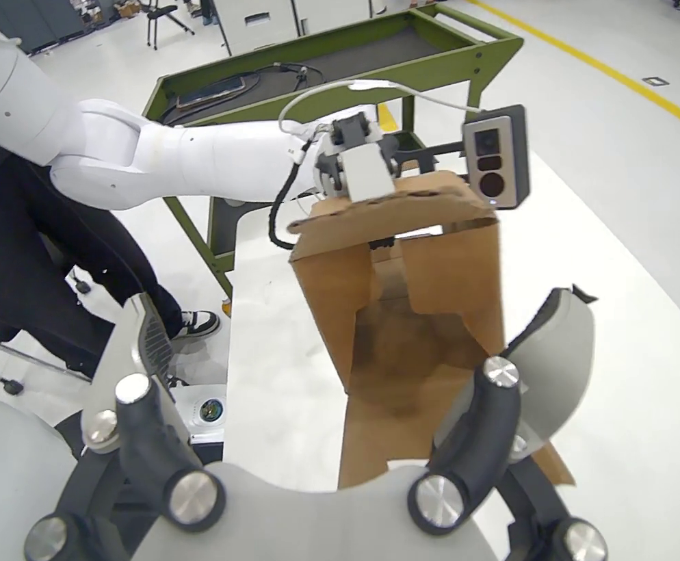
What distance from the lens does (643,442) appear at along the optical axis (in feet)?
1.070

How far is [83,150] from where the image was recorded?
1.069 ft

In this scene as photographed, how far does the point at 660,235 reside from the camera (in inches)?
47.20

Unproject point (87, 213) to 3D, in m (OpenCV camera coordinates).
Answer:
(-0.536, -0.140, 0.661)

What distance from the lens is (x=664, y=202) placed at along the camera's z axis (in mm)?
1290

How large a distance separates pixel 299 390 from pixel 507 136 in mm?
364

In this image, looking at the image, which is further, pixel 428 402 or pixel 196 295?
pixel 196 295

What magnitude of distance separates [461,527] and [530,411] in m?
0.037

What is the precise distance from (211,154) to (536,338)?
328mm

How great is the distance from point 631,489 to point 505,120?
36.9 cm

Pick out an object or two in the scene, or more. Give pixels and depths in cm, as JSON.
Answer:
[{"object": "carton", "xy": [423, 282], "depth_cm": 13.7}]

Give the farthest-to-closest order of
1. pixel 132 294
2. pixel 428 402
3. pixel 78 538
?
pixel 132 294 → pixel 428 402 → pixel 78 538

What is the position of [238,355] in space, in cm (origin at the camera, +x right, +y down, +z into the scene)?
(-15.4, 11.1, 48.1)

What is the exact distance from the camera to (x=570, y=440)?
1.122 feet

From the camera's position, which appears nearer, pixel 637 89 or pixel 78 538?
pixel 78 538

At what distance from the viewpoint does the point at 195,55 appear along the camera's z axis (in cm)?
254.2

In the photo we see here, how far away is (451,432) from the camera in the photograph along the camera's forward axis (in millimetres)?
72

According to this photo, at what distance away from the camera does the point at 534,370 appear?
0.262 feet
